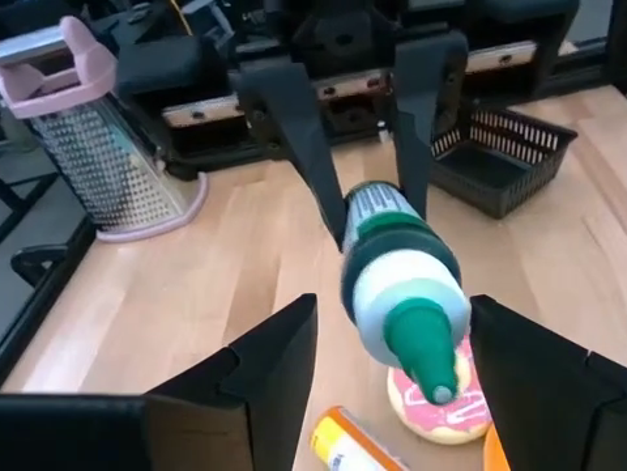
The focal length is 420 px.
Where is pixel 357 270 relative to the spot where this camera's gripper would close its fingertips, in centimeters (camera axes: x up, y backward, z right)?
(1.1, -0.5, -0.8)

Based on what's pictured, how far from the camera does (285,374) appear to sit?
0.247 feet

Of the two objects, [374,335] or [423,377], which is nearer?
[423,377]

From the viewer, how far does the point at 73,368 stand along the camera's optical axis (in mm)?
443

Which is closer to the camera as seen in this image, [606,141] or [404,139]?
[404,139]

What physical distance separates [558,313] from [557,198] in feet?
0.463

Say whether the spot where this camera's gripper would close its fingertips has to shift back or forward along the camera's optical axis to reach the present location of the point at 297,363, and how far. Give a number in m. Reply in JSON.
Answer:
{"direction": "back", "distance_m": 0.025}

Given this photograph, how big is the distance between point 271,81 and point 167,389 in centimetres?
13.3

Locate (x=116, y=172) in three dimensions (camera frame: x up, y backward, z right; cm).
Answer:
(7.6, -53.3, -23.6)

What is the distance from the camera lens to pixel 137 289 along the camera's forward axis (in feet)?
1.650

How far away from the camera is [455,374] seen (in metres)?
0.077

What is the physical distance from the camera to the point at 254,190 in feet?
1.910

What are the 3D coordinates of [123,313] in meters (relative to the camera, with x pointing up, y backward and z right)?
(-0.085, -0.482, -0.207)

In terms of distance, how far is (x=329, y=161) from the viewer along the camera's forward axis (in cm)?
16.8

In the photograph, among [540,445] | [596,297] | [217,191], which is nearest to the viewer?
[540,445]

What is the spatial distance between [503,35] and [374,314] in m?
0.154

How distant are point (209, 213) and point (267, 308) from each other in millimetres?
205

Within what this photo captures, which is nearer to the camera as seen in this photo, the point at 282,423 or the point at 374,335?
the point at 282,423

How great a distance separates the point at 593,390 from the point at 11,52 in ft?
1.943

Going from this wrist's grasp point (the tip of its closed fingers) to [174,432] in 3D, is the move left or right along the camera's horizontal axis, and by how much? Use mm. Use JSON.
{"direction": "left", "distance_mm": 33}

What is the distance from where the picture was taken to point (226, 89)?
19.6cm

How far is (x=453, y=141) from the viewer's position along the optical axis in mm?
504

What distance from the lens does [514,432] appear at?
0.078 meters

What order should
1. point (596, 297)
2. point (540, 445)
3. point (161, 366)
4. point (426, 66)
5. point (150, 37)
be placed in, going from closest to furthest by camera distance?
point (540, 445), point (426, 66), point (596, 297), point (161, 366), point (150, 37)

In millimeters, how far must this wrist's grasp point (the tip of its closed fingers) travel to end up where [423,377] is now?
31

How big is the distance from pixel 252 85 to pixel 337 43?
1.65 inches

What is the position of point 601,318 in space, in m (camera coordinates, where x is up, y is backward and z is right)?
(-0.064, -0.303, 0.221)
